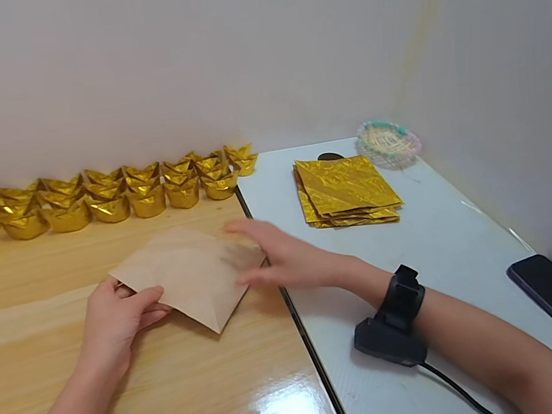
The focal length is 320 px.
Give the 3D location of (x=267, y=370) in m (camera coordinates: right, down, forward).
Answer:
(-0.009, 0.181, 0.353)

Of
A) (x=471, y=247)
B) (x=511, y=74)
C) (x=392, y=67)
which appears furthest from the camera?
(x=392, y=67)

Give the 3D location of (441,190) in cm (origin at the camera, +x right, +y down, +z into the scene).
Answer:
(29.5, -2.9, 56.1)

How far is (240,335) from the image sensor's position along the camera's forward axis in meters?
0.378

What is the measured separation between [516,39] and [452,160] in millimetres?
227

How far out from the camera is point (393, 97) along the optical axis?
2.259 ft

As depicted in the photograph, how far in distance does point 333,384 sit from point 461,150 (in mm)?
396

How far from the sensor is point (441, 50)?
1.665 ft

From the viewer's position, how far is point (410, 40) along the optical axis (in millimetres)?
619

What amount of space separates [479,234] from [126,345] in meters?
0.530

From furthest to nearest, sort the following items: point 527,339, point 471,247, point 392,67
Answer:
point 392,67 → point 471,247 → point 527,339

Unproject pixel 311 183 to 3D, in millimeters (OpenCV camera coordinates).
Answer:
(62, -40, 547)

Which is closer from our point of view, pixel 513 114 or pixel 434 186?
pixel 513 114

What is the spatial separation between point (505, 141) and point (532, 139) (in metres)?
0.059

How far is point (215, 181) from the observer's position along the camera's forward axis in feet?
1.783

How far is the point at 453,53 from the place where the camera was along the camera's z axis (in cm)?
47.5

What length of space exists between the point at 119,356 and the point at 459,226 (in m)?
0.530

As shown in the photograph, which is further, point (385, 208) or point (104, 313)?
point (385, 208)

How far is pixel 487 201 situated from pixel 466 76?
0.198 metres

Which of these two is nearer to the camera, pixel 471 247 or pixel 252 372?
pixel 252 372

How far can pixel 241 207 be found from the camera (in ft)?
1.746

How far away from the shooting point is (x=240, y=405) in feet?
1.070

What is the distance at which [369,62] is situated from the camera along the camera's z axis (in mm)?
729
